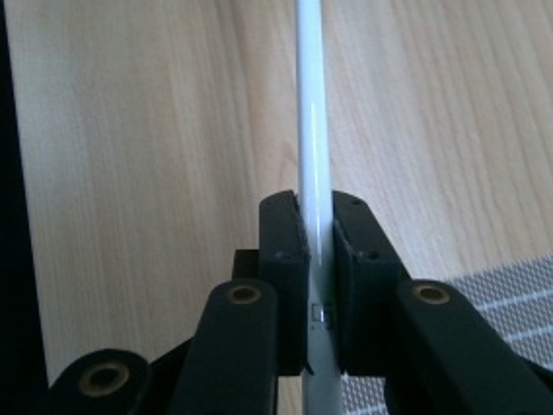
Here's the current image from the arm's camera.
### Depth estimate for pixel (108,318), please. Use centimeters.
15.1 cm

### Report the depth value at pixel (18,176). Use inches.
6.2 in

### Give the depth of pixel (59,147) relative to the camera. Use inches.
6.3 in

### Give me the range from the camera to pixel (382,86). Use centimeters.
17.0 cm

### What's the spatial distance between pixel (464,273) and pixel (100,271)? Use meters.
0.135 m

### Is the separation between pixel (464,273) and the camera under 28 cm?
Yes

